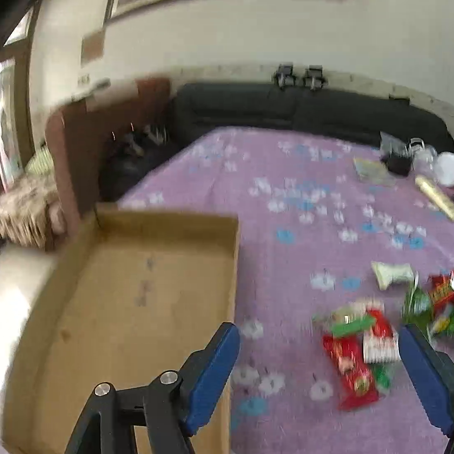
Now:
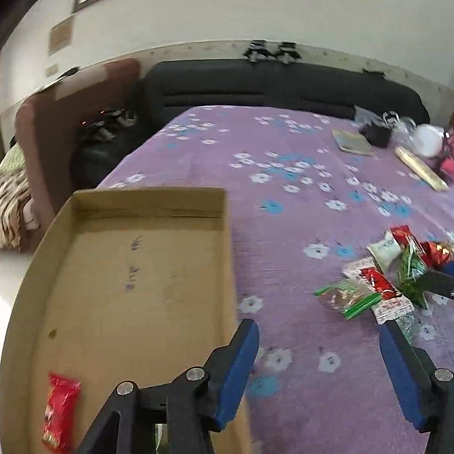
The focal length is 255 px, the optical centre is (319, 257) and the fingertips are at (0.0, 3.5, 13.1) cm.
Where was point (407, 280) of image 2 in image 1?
[408, 316]
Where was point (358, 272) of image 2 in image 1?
[361, 306]
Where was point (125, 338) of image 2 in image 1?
[131, 348]
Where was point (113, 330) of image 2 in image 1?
[121, 340]
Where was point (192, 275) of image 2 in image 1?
[199, 296]
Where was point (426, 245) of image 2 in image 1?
[437, 279]
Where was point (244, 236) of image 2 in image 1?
[254, 264]
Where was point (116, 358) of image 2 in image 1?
[120, 365]
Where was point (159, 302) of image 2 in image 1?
[166, 318]
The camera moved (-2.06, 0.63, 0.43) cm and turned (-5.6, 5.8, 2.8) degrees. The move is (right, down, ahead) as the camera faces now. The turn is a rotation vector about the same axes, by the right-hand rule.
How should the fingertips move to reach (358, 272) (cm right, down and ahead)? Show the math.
Match in image 1: (361, 306)
Lens distortion: small
Without the rotation = (361, 306) rotated by (5.6, -5.8, -2.8) degrees = (336, 279)
Disparity in x = 336 − 358 = -22 px
Pixels from centre = 336 − 319 = 17 px
Depth = (focal length × move right − pixels from centre × move ahead) / disparity = (255 × (-2.06) − 17 × 0.43) / (-22) = (-525.3 − 7.31) / (-22) = -532.61 / (-22) = 24.2 cm
Right of the camera = (x − centre x) × depth / focal length = (358 − 319) × 24.2 / 255 = 3.7 cm
Down from the camera = (y − centre y) × depth / focal length = (272 − 257) × 24.2 / 255 = 1.4 cm
Offset = (right, down, depth) − fingertips = (3.7, 1.4, 24.2) − (0.0, 3.5, 13.1) = (3.7, -2.1, 11.1) cm
Between the fingers? no
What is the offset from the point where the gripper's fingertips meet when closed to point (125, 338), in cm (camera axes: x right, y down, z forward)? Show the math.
Match in image 1: (131, 348)
Lens distortion: too large to triangulate
Estimated depth ≈ 14.8 cm
Right of the camera ≈ -15.0 cm
Down from the camera ≈ 6.2 cm
Offset = (right, down, depth) − fingertips = (-15.0, 6.2, 14.8) − (0.0, 3.5, 13.1) = (-15.0, 2.7, 1.7) cm
Between the fingers? no
